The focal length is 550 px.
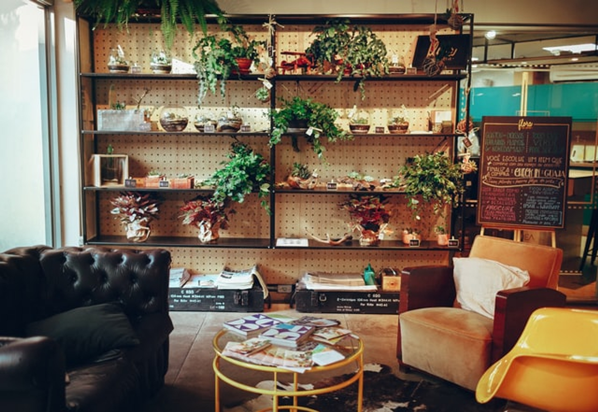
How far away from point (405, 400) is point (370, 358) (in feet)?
2.05

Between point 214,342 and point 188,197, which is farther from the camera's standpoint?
point 188,197

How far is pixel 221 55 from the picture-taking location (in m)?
4.40

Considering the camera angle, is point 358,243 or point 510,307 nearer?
point 510,307

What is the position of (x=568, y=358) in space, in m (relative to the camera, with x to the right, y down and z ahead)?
(1.12, 0.64, 2.28)

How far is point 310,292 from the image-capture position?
15.0 feet

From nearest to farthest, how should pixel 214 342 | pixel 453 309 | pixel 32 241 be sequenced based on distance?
pixel 214 342, pixel 453 309, pixel 32 241

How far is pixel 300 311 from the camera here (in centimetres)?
459

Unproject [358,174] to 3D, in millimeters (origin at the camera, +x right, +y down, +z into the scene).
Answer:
(516, -270, 4738)

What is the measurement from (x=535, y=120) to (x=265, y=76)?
7.45 feet

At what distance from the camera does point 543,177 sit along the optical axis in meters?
4.55

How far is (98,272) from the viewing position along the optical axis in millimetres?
3037

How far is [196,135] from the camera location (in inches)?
190

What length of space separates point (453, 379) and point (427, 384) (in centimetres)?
21

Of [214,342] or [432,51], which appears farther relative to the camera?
[432,51]

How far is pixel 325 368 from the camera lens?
2.31 meters

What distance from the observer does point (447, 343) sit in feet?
10.2

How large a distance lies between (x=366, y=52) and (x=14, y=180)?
9.43 feet

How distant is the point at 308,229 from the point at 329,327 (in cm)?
218

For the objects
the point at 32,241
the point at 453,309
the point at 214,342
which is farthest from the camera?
the point at 32,241

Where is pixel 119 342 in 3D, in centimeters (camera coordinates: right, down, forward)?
(-85, 65, 259)

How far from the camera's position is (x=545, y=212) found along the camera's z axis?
4.55 metres

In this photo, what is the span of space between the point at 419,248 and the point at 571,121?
1694mm
